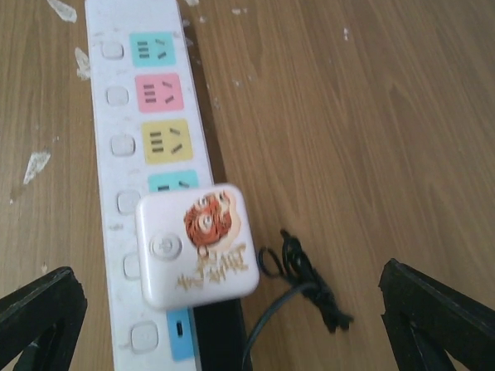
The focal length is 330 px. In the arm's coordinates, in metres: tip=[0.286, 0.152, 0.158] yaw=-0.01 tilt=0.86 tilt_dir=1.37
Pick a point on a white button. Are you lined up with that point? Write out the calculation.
White button: pixel (143, 334)
Spot straight below the gripper: (205, 292)
Offset right in the image: about -0.028 m
Offset up in the image: about -0.021 m
Image right, in the arm's axes = (cos(yaw), sin(yaw)) = (cos(-0.01), sin(-0.01)) = (1.000, -0.010)
Image up, in the arm's axes = (-sin(yaw), cos(yaw)) = (0.010, 1.000)
Move = offset right * image right + offset up * image up = -0.028 * (1.000, -0.010) + (-0.021) * (0.010, 1.000) = (-0.028, -0.021) m
Target = tip + move = (0.286, 0.152) + (-0.028, -0.021) = (0.258, 0.131) m
Length of the move = sqrt((-0.028)^2 + (-0.021)^2) = 0.035 m
Lined up (within 0.02 m)? 0.035 >= 0.02, so no
